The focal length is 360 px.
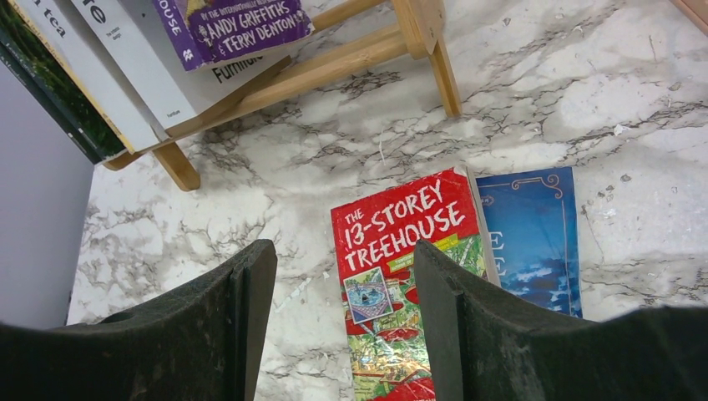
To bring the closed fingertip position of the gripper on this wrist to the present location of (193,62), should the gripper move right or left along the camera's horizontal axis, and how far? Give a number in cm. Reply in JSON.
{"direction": "left", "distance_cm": 10.7}

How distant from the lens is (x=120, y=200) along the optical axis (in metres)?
0.56

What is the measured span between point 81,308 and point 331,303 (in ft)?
1.51

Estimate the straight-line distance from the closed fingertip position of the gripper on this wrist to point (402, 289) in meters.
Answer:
0.15

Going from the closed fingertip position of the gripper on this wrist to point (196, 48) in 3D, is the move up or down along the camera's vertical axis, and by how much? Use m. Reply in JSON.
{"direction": "up", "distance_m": 0.123}

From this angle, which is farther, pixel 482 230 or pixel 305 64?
pixel 305 64

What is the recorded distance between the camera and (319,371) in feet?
1.16

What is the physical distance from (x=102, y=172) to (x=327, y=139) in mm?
441

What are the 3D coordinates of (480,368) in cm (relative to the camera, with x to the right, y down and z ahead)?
(2.4, 3.2, 6.9)

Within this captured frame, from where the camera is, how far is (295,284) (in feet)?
1.26

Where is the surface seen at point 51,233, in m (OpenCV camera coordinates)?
(-0.514, 0.052, 0.604)

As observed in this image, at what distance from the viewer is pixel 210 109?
29.3 cm

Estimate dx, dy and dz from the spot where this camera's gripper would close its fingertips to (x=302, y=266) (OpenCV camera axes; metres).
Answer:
(-0.051, 0.048, 0.232)

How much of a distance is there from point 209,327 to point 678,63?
1.121 ft

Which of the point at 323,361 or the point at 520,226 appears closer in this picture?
the point at 520,226

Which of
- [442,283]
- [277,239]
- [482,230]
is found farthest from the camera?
[277,239]

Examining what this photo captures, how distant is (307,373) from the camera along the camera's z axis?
360mm

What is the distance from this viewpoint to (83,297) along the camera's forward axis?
1.858 feet

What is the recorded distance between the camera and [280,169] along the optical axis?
41.6 cm

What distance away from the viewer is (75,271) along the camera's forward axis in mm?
635

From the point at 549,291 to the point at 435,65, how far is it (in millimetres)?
188

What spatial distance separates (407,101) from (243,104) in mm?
155

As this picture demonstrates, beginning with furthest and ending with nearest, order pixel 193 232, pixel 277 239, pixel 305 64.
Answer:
pixel 193 232, pixel 277 239, pixel 305 64

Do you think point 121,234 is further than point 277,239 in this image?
Yes

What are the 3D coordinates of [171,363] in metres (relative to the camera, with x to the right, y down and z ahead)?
(-0.034, 0.030, 0.067)

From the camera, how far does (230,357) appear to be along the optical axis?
0.10 meters
